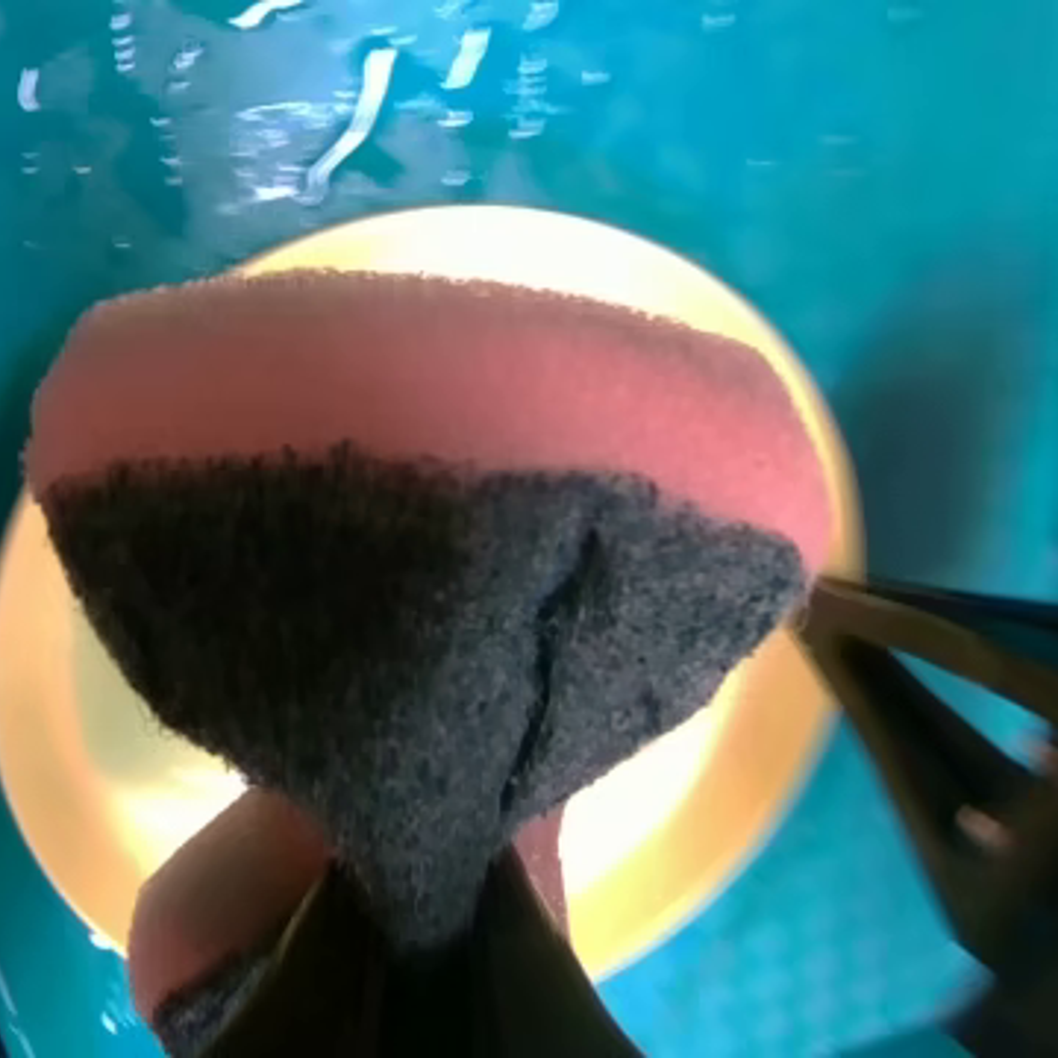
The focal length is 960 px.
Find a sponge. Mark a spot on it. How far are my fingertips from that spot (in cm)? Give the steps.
Where the fingertips would meet: pixel (412, 868), depth: about 9.5 cm
Sponge: pixel (433, 501), depth: about 6.3 cm
Forward = object depth - fingertip depth = 6.3 - 9.5 = -3.2 cm
Right of the fingertips: about 0.2 cm
Down from the fingertips: about -3.6 cm
Total distance = sqrt(forward^2 + right^2 + down^2) = sqrt((-3.2)^2 + 0.2^2 + (-3.6)^2) = 4.8 cm
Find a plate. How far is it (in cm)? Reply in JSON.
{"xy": [113, 789], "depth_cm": 21.2}
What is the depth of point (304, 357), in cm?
6.6
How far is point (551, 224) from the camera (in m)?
0.19
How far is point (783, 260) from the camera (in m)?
0.21
